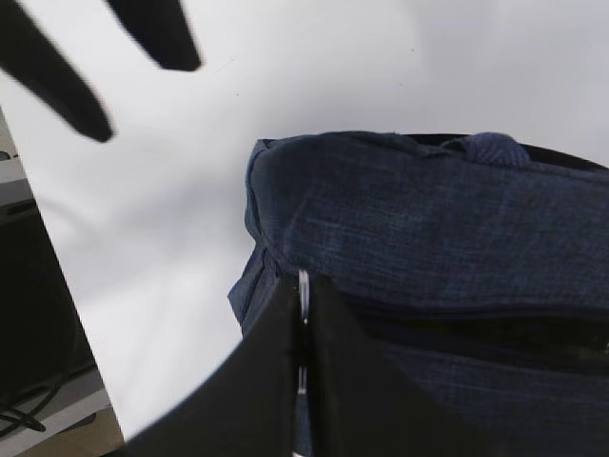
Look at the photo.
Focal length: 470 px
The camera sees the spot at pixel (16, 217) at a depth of 676 mm.
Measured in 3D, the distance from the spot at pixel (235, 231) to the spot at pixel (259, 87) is 111 mm.
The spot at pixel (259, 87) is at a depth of 353 mm.
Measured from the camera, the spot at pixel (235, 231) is 353 mm away.
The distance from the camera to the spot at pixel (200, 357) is 354 mm.
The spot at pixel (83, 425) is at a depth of 967 mm.
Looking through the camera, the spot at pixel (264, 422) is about 63 mm away.
